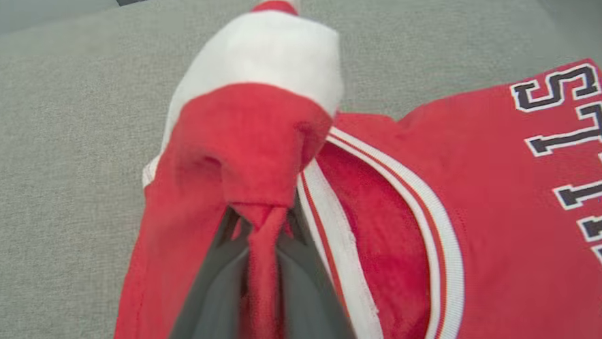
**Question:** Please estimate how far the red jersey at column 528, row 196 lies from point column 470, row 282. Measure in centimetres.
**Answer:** 5.8cm.

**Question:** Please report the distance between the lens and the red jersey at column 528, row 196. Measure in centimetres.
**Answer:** 20.1cm.

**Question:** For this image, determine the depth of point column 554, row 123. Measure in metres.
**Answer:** 0.224m.

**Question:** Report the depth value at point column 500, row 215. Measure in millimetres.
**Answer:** 196mm.

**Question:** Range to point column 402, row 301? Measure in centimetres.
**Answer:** 18.3cm.

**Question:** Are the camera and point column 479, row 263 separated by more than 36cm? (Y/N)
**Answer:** N.

